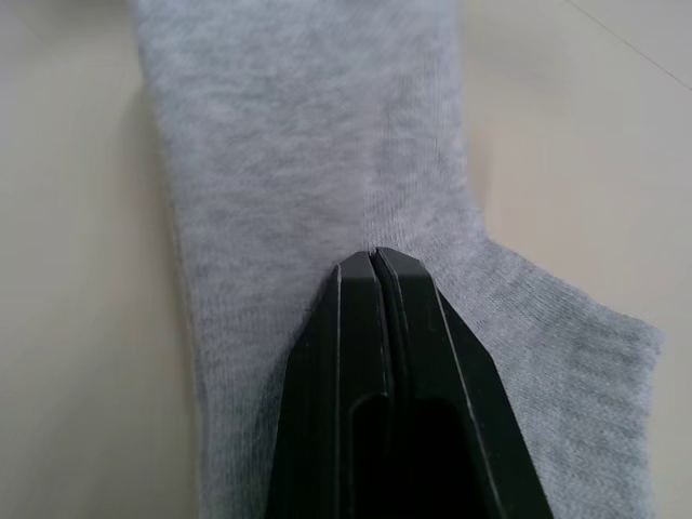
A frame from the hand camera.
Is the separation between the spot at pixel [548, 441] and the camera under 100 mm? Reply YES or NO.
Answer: YES.
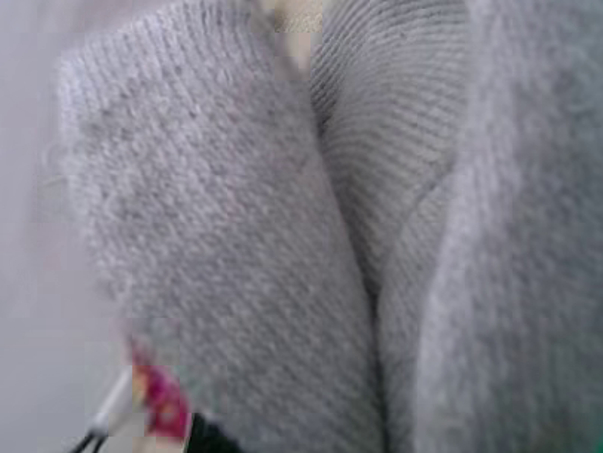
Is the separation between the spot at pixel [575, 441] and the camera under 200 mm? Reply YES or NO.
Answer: YES.
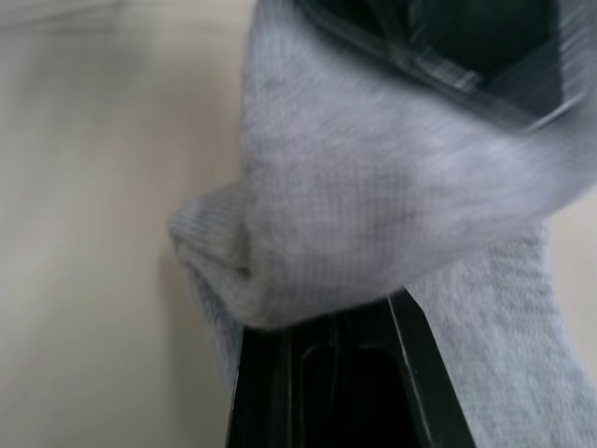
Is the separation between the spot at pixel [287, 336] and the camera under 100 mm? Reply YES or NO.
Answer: YES.
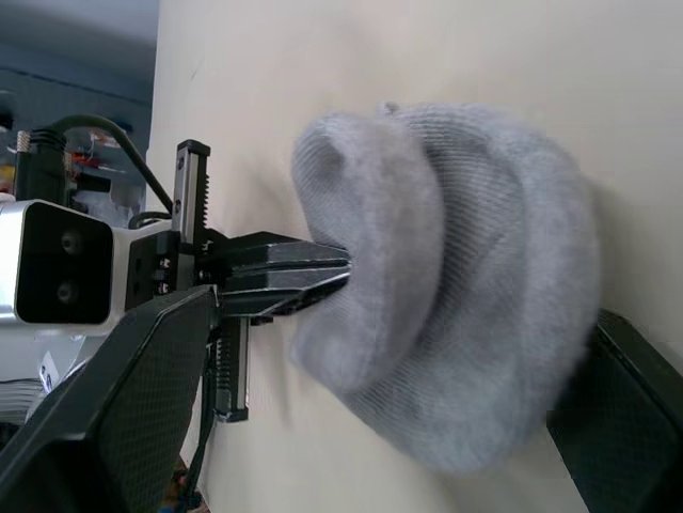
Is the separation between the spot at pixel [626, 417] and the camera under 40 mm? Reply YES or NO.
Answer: NO.
